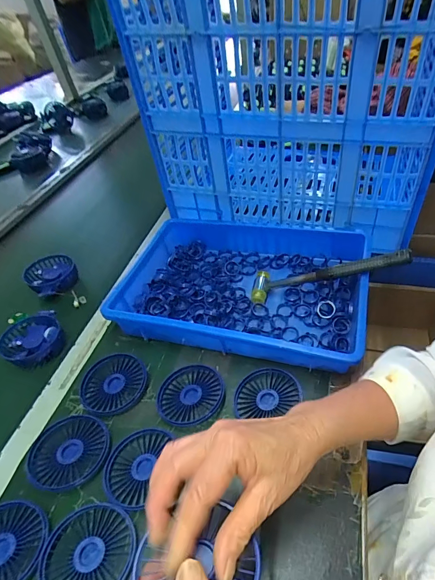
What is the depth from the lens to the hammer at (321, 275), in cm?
50.7
